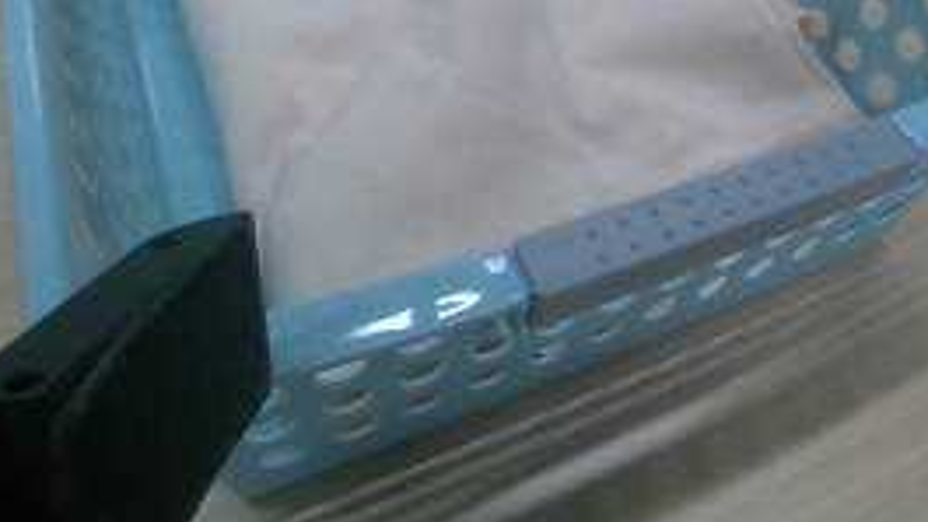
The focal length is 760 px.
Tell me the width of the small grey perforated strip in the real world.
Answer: 1.5 centimetres.
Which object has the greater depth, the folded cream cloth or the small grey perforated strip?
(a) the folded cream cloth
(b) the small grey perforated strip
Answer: (a)
